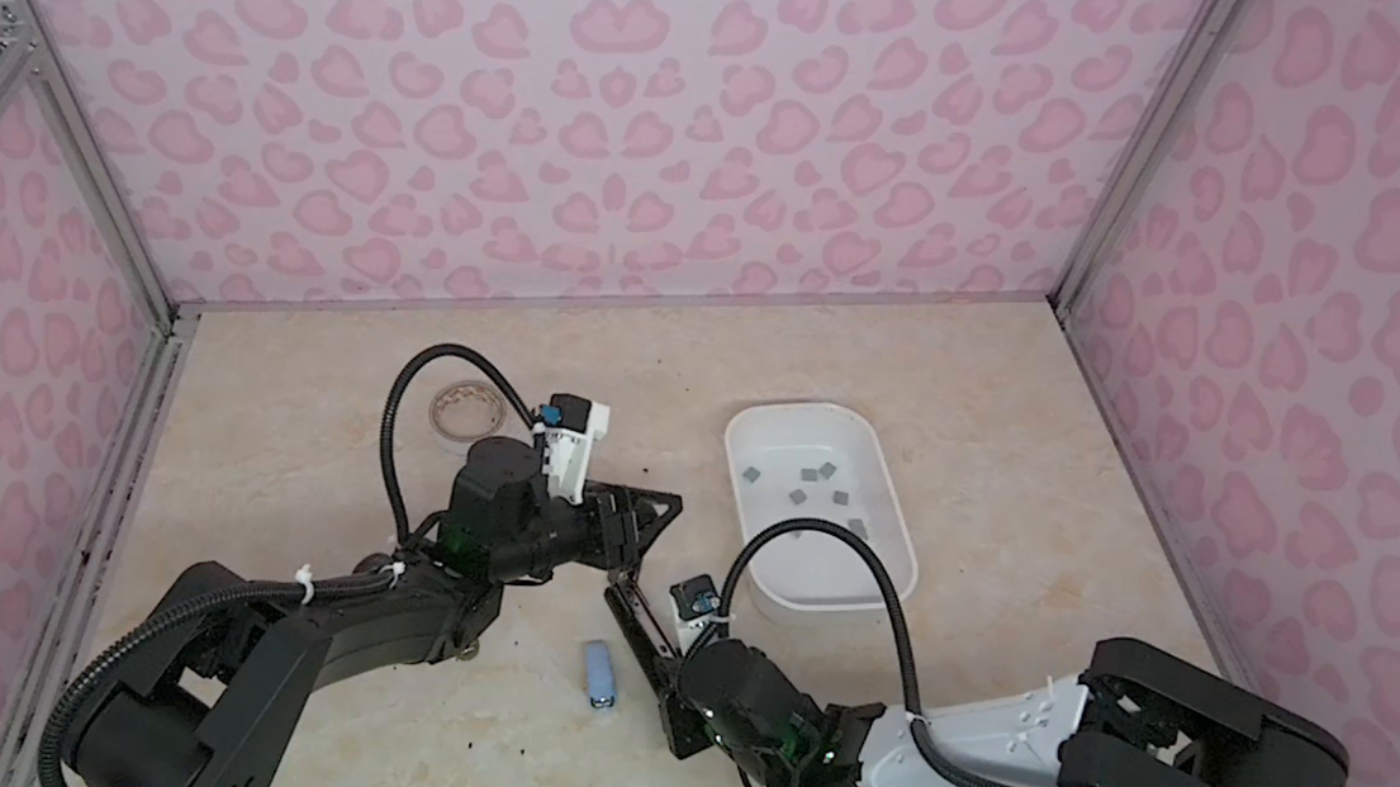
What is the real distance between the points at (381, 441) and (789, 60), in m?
0.621
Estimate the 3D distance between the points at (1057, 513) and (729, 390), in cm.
38.1
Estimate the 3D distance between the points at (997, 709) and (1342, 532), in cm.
53.1
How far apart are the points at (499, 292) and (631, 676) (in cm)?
55.4
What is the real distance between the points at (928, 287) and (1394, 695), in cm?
64.1
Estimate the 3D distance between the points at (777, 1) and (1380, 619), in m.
0.782
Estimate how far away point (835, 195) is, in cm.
115.1
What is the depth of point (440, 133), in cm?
107.7
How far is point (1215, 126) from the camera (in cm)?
99.7
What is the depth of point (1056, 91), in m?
1.035
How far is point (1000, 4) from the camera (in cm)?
96.5
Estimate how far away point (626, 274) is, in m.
1.240
